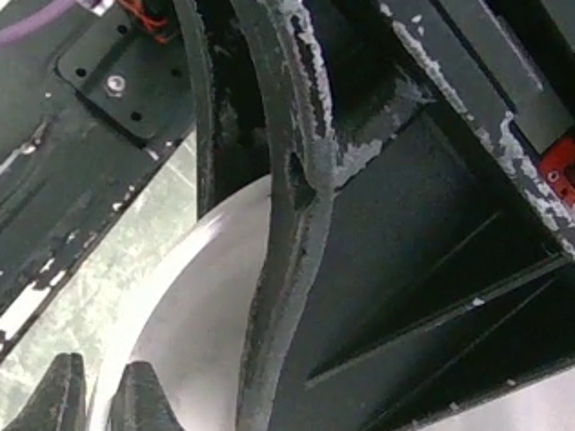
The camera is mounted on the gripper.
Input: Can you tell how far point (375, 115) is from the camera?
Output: 5.0 inches
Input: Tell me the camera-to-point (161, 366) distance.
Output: 6.1 inches
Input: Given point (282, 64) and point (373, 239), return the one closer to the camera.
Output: Point (282, 64)
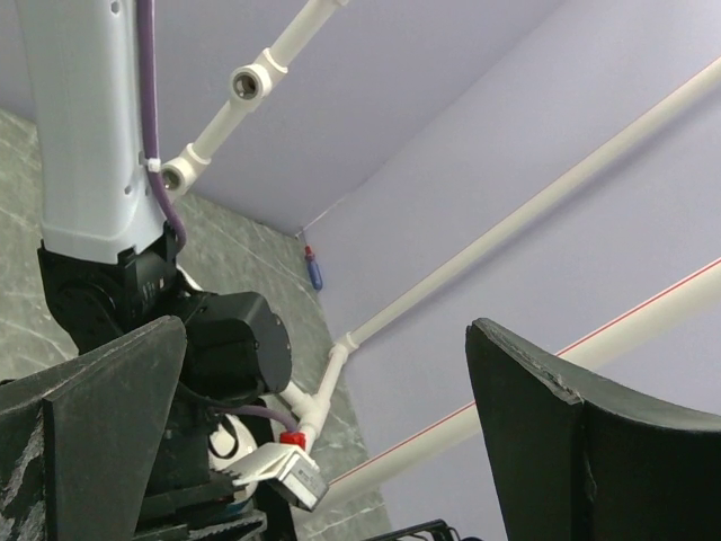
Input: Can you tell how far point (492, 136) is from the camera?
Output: 33.1 inches
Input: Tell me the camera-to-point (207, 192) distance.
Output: 34.5 inches
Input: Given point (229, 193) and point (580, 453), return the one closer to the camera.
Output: Point (580, 453)
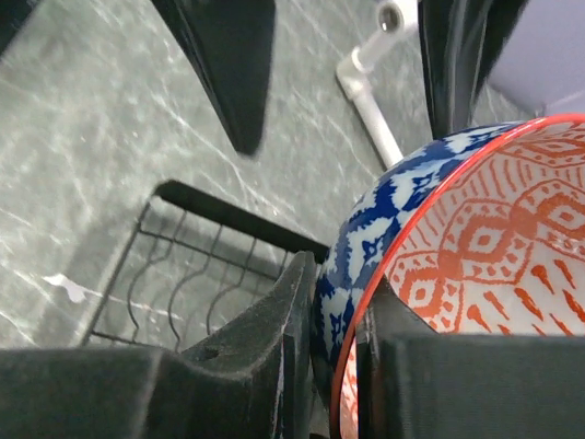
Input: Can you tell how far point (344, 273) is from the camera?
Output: 4.0 inches
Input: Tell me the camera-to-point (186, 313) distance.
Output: 17.9 inches
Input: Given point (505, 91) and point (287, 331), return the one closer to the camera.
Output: Point (287, 331)
